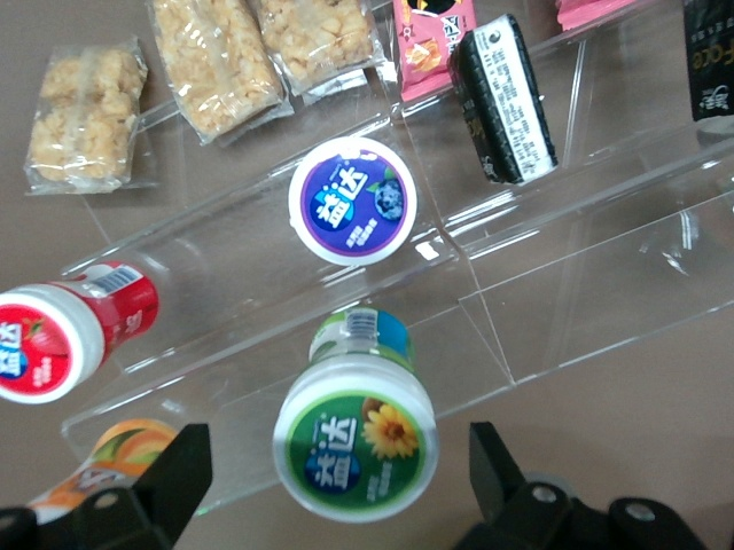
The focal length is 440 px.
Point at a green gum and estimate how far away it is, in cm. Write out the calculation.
Position in the image: (357, 433)
Opposite edges: (274, 428), (431, 405)
Size in pixels = sqrt((431 - 274)^2 + (428 - 405)^2) = 159 px
Actual size ≈ 5.1 cm
Depth = focal length * actual size / size in pixels = 440 * 5.1 / 159 = 14.1 cm
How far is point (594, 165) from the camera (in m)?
0.34
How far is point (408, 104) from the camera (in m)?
0.28
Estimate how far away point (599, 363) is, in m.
0.38
